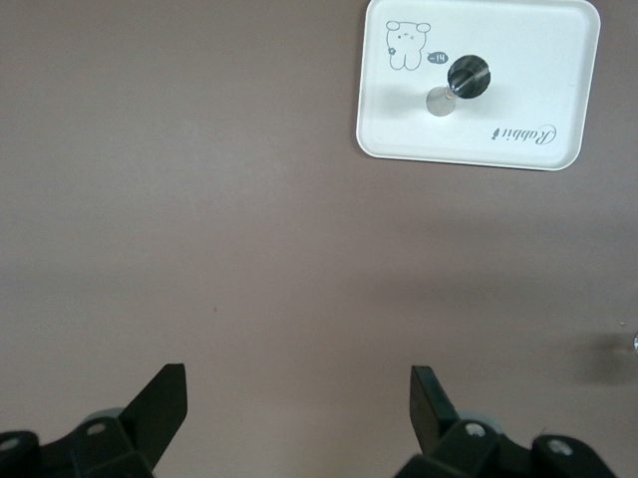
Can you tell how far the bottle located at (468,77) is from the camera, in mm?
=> 417
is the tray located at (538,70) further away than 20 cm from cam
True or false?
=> true
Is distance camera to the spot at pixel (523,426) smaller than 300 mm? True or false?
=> false
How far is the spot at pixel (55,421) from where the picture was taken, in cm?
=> 62.4
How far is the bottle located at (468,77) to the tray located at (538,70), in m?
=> 0.181
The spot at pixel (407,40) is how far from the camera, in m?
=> 0.524
